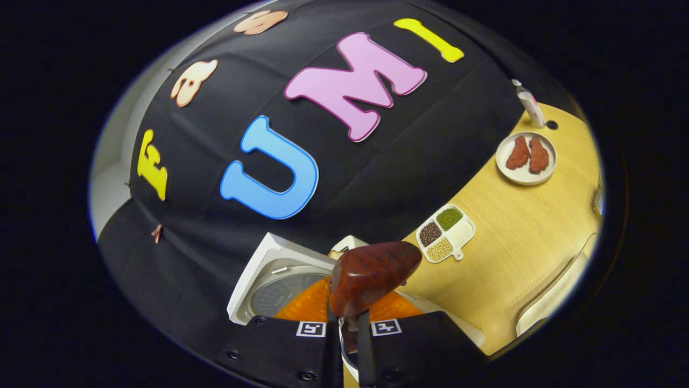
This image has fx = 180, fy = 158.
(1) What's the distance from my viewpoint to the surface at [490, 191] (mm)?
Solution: 350
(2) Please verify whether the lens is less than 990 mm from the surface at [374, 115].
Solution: yes
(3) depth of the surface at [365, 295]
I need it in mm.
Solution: 67
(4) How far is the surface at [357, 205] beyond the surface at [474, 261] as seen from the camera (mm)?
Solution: 258
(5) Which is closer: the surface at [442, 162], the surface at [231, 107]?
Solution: surface at [231, 107]
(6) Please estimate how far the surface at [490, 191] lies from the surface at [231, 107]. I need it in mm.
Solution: 803
